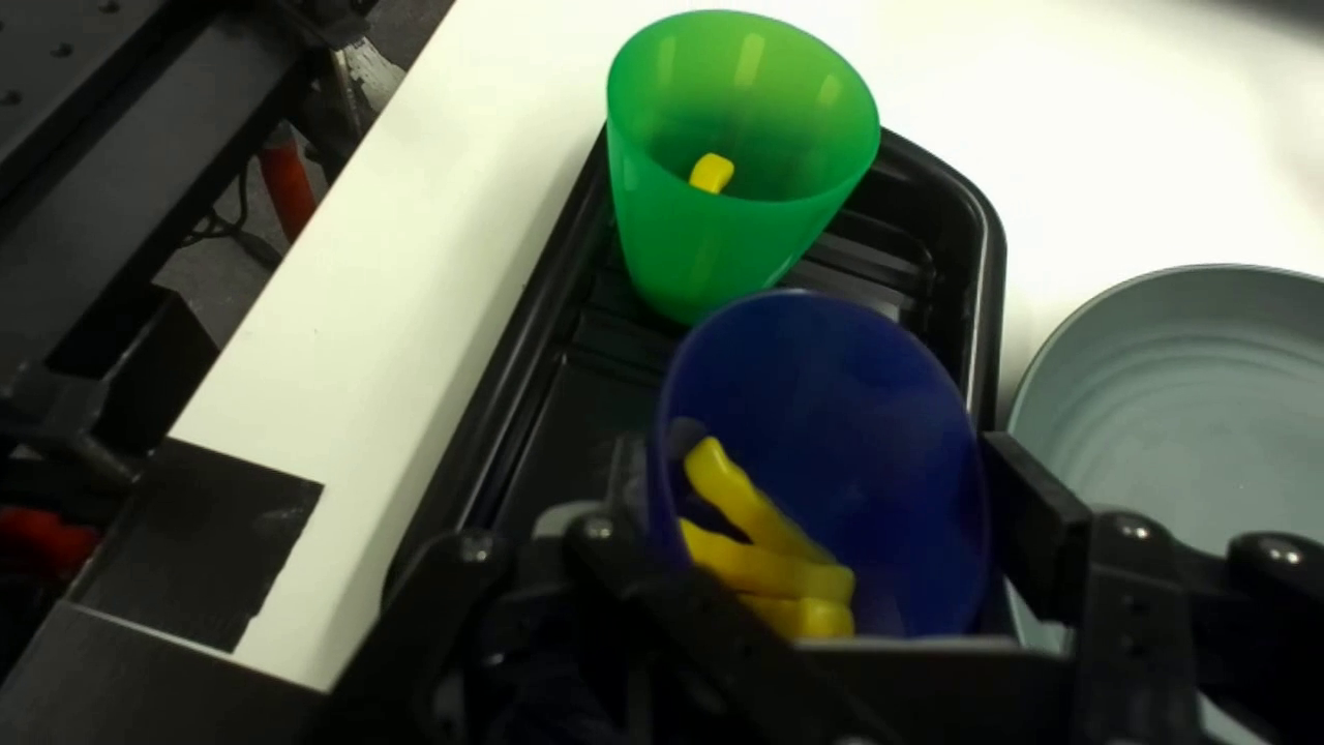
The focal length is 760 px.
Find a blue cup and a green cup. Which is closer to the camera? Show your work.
Blue cup: at (807, 381), depth ≈ 18.3 cm
Green cup: at (728, 86), depth ≈ 24.5 cm
Depths: 18.3 < 24.5
Closer: blue cup
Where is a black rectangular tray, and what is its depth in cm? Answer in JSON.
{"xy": [907, 255], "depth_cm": 29.8}
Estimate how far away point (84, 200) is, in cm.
24.4
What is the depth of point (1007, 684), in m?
0.090
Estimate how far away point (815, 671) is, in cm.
8.1
